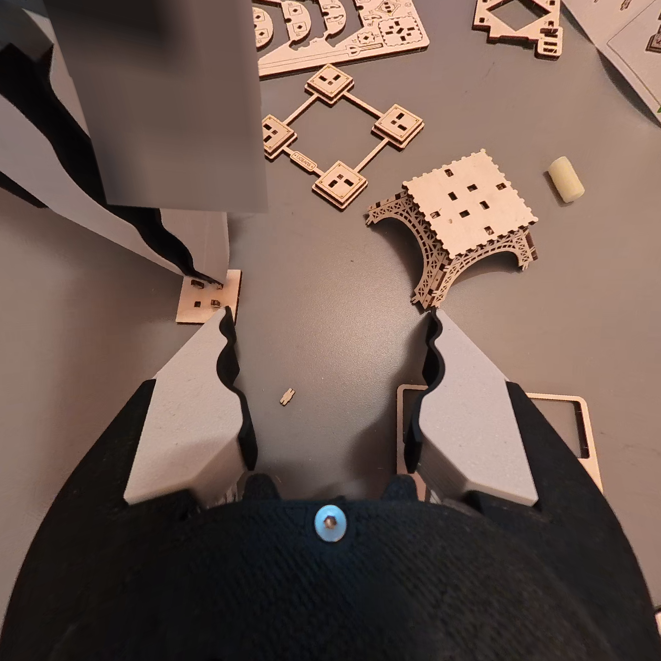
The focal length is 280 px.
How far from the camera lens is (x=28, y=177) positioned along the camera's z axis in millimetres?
86

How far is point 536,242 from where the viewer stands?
160 mm

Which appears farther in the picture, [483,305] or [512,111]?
[512,111]

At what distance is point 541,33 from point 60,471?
401mm

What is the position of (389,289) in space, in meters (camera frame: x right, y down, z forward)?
(0.033, -0.023, 0.155)

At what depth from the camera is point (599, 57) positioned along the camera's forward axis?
0.637ft

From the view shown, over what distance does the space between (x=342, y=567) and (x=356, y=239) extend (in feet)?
0.496

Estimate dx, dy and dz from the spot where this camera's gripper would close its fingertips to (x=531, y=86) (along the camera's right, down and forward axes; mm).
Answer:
(137, -152, 37)

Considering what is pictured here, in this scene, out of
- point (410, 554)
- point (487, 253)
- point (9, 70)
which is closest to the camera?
point (410, 554)

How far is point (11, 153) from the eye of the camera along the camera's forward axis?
79 mm

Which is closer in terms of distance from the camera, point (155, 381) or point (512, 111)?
point (155, 381)

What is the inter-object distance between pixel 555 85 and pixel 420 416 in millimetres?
257

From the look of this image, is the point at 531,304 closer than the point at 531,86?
Yes

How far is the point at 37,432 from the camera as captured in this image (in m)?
0.139

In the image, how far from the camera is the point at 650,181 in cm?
16.8

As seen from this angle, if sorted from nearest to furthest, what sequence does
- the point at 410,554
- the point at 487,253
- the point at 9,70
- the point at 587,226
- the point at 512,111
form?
the point at 410,554, the point at 9,70, the point at 487,253, the point at 587,226, the point at 512,111

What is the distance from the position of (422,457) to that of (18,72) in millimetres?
140

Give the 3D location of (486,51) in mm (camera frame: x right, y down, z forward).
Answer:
(112, -200, 199)

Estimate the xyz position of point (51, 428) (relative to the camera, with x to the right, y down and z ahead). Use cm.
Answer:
(-14.0, 4.9, 13.9)

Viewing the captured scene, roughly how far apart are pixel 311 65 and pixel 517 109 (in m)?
0.144

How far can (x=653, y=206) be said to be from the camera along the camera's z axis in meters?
0.163

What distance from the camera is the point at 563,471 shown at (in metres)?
0.062

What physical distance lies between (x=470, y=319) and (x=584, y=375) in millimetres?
61

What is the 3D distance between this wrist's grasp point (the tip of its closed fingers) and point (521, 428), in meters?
0.103

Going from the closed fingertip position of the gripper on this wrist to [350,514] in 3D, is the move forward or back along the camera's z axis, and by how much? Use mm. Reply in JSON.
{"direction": "back", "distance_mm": 102}

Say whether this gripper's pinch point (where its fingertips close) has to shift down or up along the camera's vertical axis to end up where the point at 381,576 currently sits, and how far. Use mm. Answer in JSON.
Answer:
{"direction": "down", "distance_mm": 53}

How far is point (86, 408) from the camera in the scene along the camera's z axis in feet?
0.465
